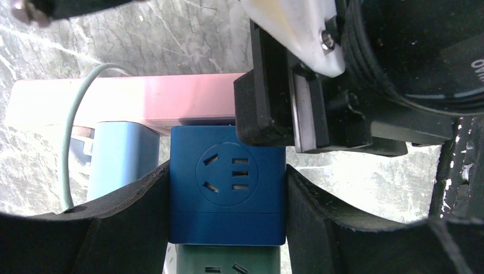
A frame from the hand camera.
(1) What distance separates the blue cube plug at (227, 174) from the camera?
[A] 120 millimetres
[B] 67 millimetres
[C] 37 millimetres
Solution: A
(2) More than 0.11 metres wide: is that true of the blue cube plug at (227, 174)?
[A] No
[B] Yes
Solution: A
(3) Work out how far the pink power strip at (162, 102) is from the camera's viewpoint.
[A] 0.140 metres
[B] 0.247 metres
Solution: A
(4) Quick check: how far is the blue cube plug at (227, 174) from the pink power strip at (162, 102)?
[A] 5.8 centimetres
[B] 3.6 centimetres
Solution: A
